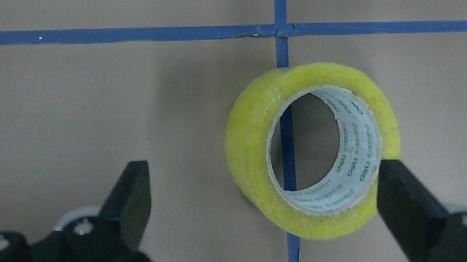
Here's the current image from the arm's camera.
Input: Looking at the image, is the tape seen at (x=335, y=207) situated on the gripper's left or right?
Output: right
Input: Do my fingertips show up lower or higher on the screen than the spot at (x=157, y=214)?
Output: higher
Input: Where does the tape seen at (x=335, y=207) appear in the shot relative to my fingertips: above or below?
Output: below
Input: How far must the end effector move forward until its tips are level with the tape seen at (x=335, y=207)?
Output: approximately 78 mm
